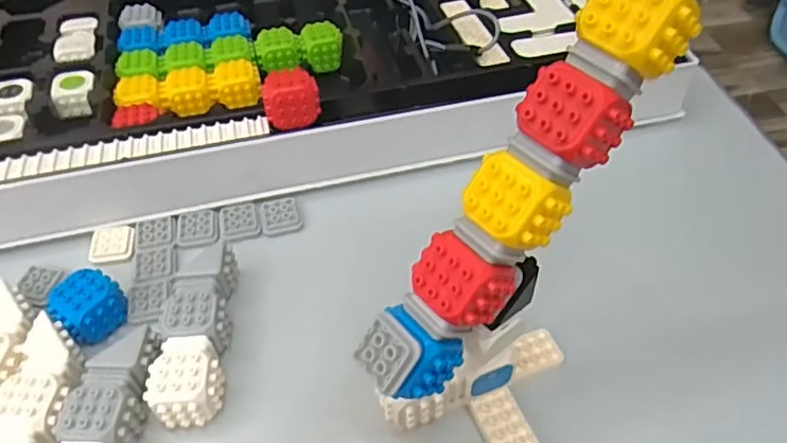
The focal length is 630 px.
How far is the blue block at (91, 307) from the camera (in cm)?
37.7
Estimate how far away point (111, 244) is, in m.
0.43
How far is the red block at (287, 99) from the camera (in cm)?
42.9
